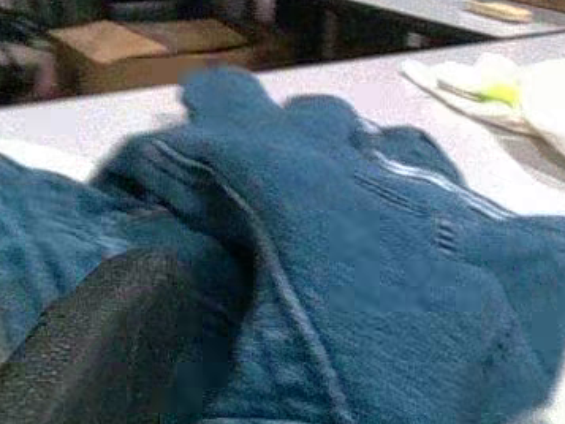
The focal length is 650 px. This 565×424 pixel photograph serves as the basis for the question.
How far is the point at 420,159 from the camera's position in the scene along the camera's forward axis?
0.428 meters

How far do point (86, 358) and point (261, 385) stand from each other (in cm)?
5.2

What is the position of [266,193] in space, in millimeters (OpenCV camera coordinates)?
(-3, -4, 143)

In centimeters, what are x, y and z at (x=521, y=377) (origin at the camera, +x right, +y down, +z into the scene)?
(6.8, 4.7, 17.7)

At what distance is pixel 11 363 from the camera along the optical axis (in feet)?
0.226

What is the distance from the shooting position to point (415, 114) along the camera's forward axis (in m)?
0.614

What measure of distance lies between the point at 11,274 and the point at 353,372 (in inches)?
3.63

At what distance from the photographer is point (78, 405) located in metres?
0.066

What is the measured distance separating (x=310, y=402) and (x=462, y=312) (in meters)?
0.056

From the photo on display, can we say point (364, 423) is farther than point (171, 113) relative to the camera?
No

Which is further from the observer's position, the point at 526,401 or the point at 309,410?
the point at 526,401

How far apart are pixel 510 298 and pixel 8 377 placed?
18.7 cm

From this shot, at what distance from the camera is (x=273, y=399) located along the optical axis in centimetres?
11.4

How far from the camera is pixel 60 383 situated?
0.065 metres

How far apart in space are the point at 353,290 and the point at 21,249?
0.299 ft

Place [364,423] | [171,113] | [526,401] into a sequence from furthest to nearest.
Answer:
1. [171,113]
2. [526,401]
3. [364,423]

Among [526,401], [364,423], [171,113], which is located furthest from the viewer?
[171,113]

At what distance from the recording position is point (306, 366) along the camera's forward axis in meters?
0.116

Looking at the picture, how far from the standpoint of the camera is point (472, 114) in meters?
0.621

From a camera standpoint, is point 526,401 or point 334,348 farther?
point 526,401

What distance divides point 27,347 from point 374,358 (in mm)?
70

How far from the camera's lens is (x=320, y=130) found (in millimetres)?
331

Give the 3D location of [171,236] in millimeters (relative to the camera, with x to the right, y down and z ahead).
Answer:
(-31, 7, 186)
